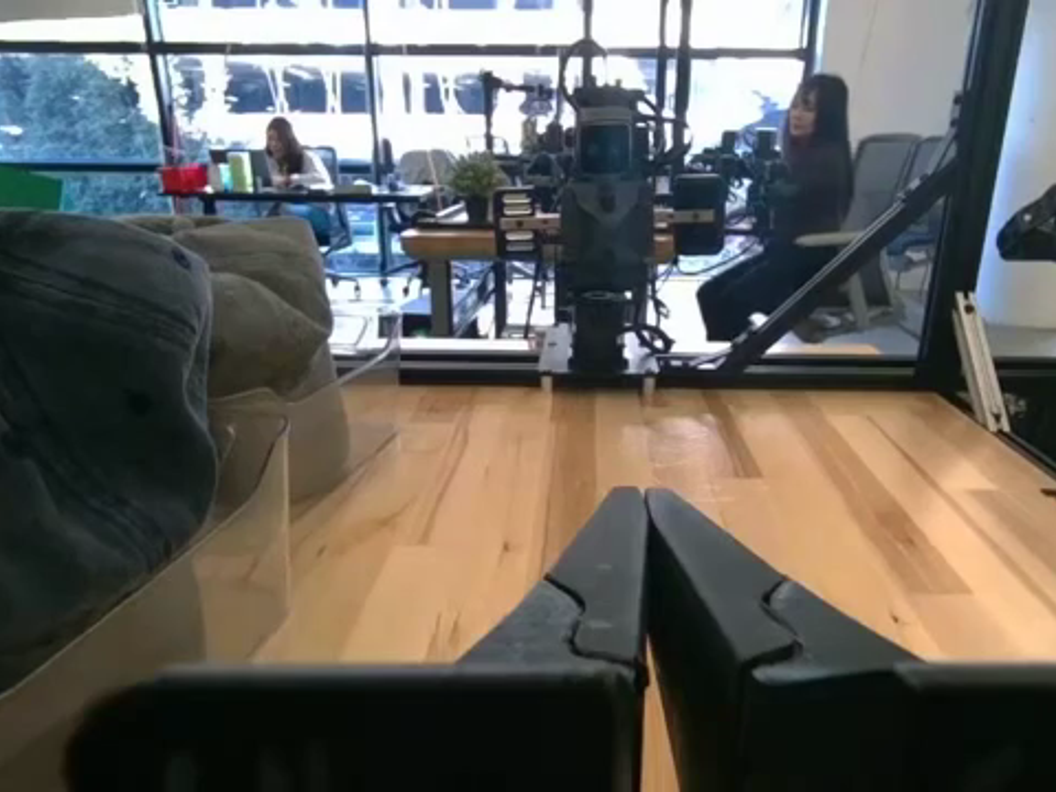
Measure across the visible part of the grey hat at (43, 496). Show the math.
True size ≈ 15.1 cm
Edge pixels: (43, 214), (43, 658)
Apparent size = 658 − 214 = 444 px
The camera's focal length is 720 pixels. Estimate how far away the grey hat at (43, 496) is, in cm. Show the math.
Depth = focal length × true size / apparent size = 720 × 15.1 / 444 = 24.5 cm
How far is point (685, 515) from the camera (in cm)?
9.3
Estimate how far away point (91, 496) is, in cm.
25.2
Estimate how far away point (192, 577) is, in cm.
29.3
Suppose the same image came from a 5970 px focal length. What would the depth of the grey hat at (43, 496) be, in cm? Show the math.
Depth = focal length × true size / apparent size = 5970 × 15.1 / 444 = 203.0 cm
